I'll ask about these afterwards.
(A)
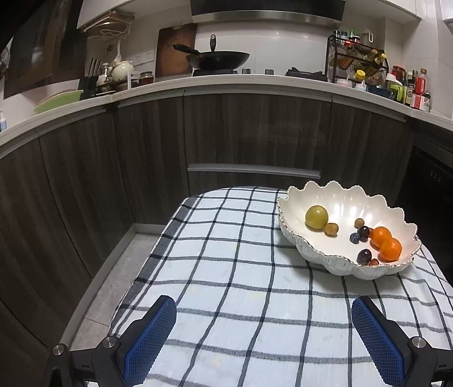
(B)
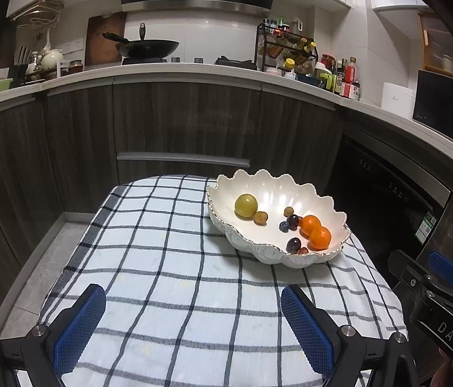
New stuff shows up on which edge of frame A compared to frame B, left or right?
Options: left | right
left

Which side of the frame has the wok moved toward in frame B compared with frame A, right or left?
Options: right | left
left

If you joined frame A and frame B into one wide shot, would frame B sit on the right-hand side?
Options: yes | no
yes

